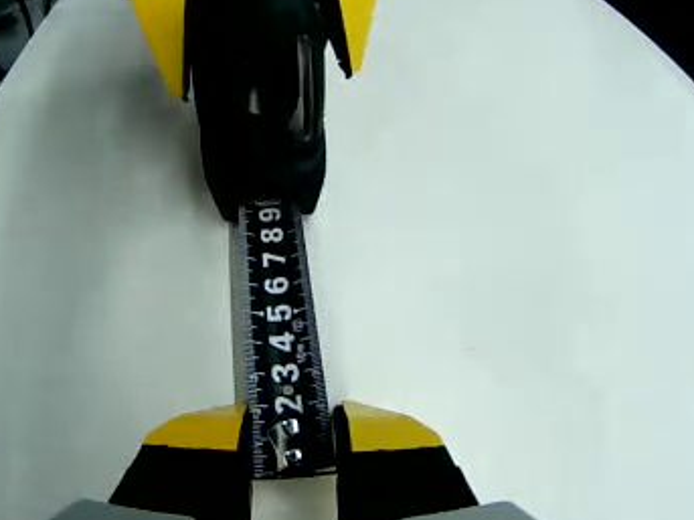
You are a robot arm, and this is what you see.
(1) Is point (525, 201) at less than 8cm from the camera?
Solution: nope
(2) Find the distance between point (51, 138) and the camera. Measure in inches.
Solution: Point (51, 138) sits about 6.9in away.
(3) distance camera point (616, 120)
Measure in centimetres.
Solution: The depth is 23.4cm.
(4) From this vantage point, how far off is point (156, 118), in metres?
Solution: Close to 0.188m.
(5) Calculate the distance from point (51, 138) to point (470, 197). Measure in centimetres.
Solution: Looks like 20.7cm.
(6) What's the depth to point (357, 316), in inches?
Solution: That's 5.9in.
